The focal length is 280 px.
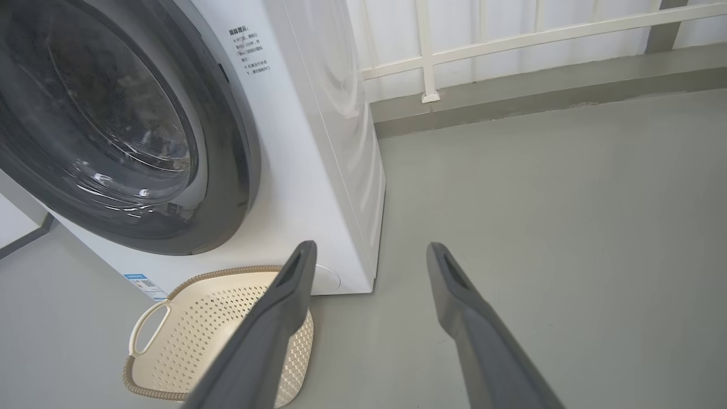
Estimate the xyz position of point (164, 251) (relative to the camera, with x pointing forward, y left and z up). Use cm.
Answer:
(46.5, 33.7, -8.4)

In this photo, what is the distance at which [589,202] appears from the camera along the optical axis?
583 millimetres

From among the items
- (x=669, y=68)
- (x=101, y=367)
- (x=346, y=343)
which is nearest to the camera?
(x=346, y=343)

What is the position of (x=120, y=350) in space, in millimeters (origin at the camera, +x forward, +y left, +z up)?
(599, 546, -333)

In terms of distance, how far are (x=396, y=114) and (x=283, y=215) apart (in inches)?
28.93

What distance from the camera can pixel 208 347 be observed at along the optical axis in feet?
1.80

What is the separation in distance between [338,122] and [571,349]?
18.60 inches

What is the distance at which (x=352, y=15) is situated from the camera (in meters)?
0.93

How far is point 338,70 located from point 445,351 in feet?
1.57

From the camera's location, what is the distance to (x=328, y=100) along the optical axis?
40.1 cm

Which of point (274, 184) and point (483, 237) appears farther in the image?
point (483, 237)

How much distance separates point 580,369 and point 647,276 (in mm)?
209

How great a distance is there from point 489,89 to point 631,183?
59.2cm

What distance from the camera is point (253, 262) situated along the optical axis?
51.0 centimetres

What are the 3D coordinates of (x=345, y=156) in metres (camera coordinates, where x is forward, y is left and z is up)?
(0.449, 0.030, 0.074)

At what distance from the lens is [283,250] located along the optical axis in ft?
1.57

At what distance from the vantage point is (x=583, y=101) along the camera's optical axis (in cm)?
89.3

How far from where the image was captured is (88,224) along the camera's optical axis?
450mm

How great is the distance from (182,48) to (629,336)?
0.65 metres

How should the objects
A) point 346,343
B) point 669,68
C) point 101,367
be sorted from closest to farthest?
point 346,343 < point 101,367 < point 669,68

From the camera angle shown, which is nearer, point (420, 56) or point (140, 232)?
point (140, 232)

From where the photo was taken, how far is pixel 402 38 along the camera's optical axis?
3.188 ft

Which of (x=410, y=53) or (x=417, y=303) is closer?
(x=417, y=303)
